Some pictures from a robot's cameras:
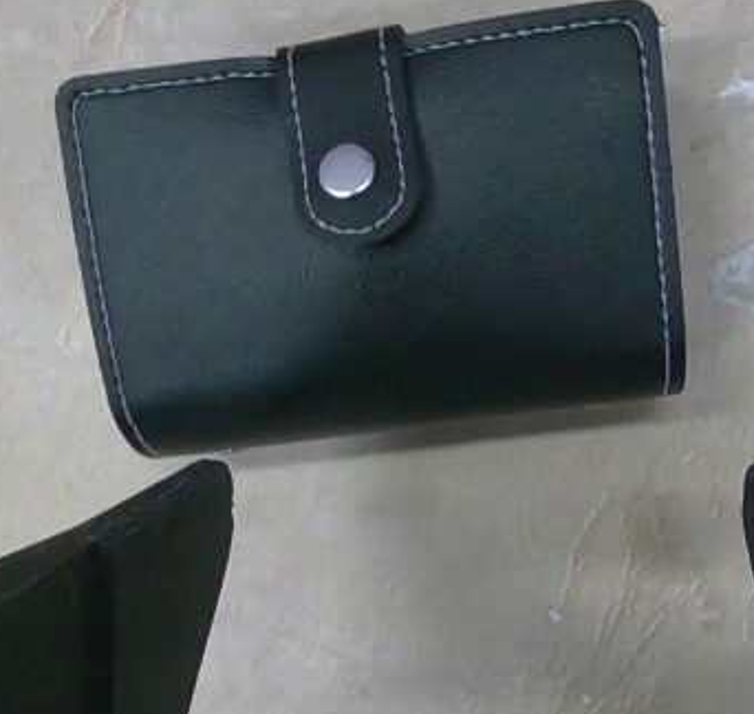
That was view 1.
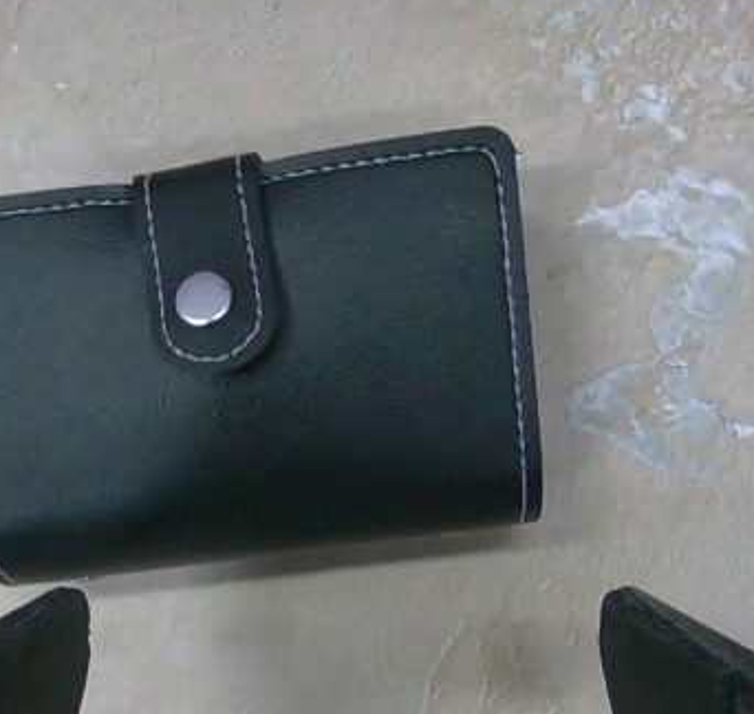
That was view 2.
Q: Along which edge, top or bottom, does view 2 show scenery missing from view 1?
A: Top.
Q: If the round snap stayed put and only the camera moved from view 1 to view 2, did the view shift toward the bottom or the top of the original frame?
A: The top.
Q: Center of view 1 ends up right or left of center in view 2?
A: Left.
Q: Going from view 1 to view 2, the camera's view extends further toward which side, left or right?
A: Right.
